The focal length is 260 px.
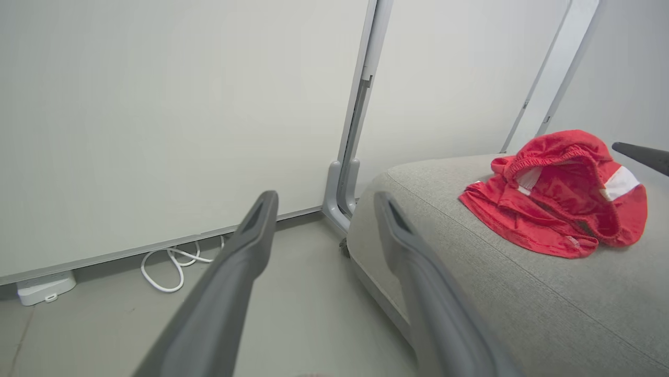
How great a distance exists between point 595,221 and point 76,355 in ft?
2.884

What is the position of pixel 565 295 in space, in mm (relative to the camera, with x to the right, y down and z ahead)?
(278, 140, 294)

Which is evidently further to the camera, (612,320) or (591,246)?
(591,246)

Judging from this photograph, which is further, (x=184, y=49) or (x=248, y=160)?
(x=248, y=160)

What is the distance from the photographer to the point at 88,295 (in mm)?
530

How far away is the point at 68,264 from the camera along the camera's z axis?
0.504 metres

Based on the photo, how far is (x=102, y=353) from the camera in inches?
17.32

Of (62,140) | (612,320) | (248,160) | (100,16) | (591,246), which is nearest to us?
(612,320)

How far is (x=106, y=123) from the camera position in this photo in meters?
0.439

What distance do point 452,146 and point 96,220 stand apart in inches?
47.31

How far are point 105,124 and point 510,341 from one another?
2.344 ft

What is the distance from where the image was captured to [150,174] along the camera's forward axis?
20.43 inches

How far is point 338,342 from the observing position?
1.770 feet

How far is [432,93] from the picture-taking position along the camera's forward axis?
0.879 meters

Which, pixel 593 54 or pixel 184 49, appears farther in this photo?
pixel 593 54

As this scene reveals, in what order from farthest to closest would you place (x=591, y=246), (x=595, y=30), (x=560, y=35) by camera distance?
(x=560, y=35)
(x=595, y=30)
(x=591, y=246)

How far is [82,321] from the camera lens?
0.481 m

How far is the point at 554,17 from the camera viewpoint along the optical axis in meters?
1.037

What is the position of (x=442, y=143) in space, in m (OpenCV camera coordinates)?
(0.455, -0.153, 1.067)

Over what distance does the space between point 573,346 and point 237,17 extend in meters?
0.703

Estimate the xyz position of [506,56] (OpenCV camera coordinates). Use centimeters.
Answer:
(69.0, -49.2, 100.0)

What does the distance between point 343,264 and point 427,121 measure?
594 millimetres

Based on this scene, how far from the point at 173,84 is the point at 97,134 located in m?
0.158
